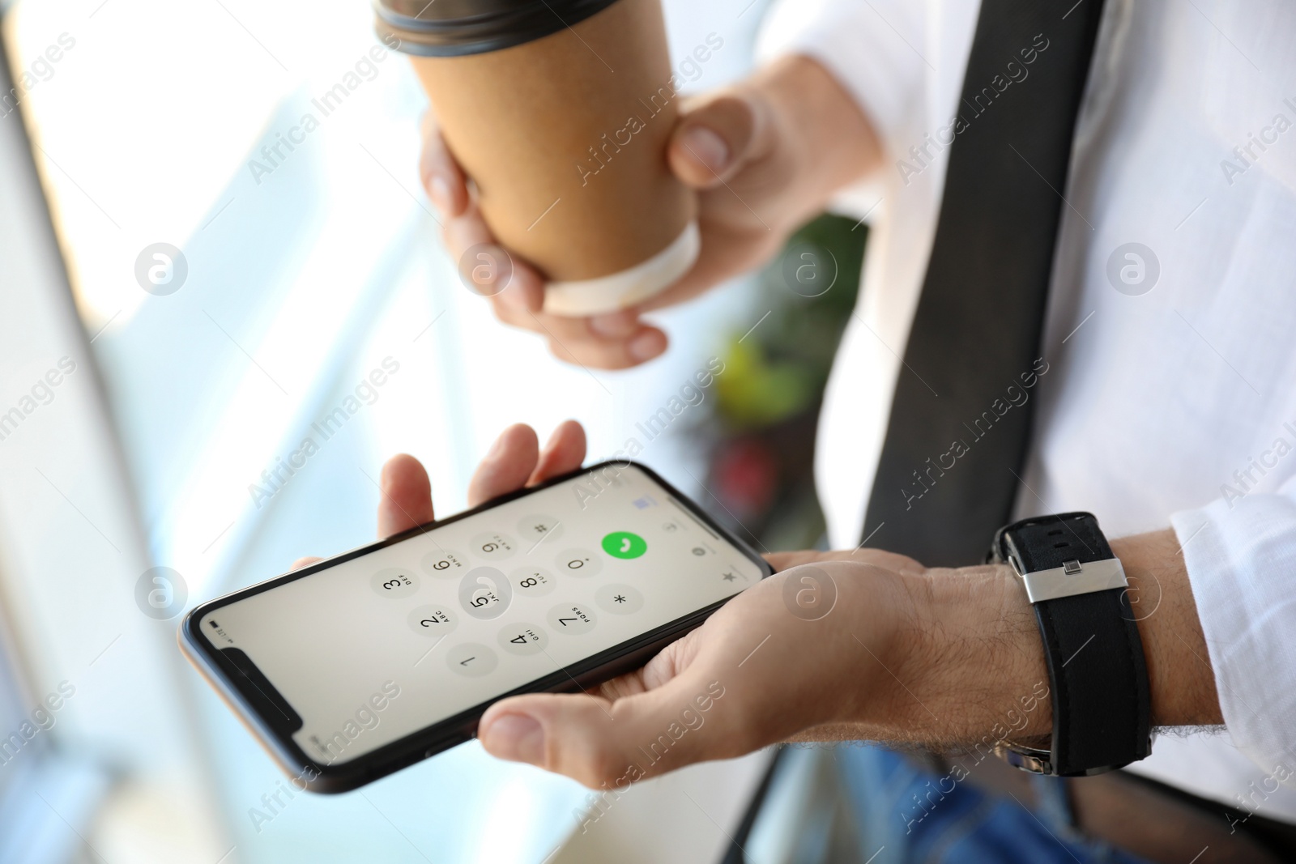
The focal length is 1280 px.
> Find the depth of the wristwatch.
29.3 centimetres
